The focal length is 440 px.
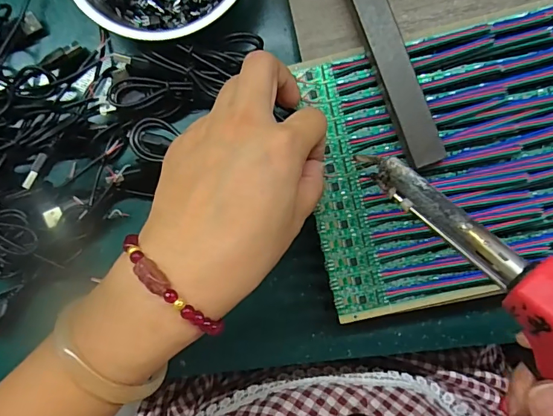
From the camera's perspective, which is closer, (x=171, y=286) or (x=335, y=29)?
(x=171, y=286)

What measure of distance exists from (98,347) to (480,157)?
9.30 inches

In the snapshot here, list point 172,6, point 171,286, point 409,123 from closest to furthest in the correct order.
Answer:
point 171,286
point 409,123
point 172,6

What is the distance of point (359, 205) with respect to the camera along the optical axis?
277 mm

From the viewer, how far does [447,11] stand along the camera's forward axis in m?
0.28

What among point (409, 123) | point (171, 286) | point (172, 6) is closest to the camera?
point (171, 286)

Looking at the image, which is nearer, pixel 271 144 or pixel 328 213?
pixel 271 144

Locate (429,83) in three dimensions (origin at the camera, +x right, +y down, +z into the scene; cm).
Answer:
(9.5, -7.8, 27.4)

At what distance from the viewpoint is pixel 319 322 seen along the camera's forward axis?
30.6 cm

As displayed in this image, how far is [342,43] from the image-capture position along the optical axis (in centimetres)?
28.0

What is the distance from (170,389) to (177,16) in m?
0.33

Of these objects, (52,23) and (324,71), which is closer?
(324,71)

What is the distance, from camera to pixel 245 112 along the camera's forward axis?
0.700 ft

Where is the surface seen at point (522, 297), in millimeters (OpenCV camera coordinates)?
(105, 38, 187)

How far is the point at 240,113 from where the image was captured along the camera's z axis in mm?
213

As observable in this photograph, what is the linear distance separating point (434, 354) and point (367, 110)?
9.30 inches

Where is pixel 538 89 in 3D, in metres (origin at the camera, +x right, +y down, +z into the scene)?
(0.160, -0.072, 0.270)

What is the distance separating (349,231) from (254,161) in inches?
3.99

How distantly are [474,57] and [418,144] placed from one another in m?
0.07

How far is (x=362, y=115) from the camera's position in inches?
10.96

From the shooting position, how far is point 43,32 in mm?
322

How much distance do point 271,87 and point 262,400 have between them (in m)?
0.24

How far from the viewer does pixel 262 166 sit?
20.0 centimetres
